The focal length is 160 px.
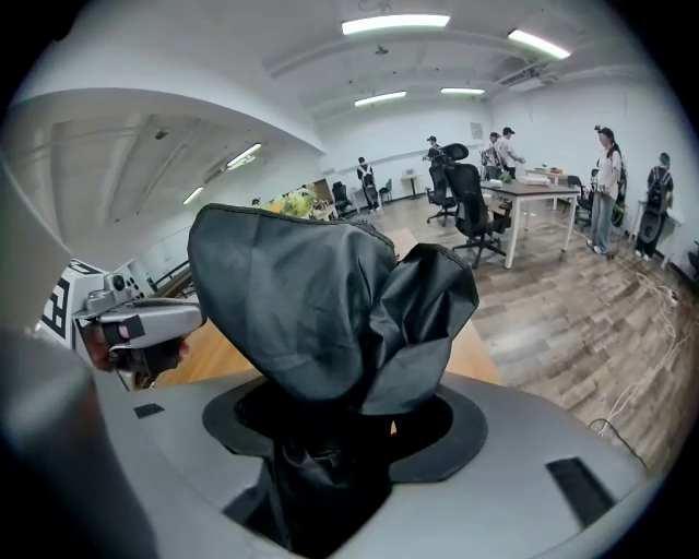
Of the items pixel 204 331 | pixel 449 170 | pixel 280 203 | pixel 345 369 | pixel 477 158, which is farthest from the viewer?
pixel 477 158

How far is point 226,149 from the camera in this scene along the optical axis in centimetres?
317.1

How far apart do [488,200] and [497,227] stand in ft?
0.957

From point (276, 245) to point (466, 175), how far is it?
5.586ft

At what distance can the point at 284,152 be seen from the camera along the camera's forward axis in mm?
4065

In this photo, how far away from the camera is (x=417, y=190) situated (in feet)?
15.942

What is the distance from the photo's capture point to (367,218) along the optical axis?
4333 mm

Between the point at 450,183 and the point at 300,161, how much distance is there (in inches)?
183.48

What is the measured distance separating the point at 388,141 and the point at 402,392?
6009 mm

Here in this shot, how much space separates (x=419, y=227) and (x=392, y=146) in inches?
136.30

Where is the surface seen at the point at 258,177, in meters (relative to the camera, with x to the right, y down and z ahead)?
(-2.874, -3.257, 4.343)

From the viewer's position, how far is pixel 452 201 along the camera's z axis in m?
2.280

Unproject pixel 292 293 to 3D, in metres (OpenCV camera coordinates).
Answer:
(-0.023, 0.005, 0.065)

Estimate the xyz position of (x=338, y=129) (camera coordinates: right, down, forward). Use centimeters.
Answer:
(-34.2, -453.5, 393.6)

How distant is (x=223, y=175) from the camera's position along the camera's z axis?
4.027 metres

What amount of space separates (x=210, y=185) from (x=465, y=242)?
710.5 centimetres

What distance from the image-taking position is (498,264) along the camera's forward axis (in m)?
1.389

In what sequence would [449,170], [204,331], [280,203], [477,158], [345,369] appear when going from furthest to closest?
[477,158]
[449,170]
[204,331]
[280,203]
[345,369]

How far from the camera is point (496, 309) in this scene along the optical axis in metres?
1.035

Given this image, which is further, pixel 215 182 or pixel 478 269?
pixel 215 182

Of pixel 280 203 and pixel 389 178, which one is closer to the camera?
pixel 280 203

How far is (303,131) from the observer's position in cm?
259.6
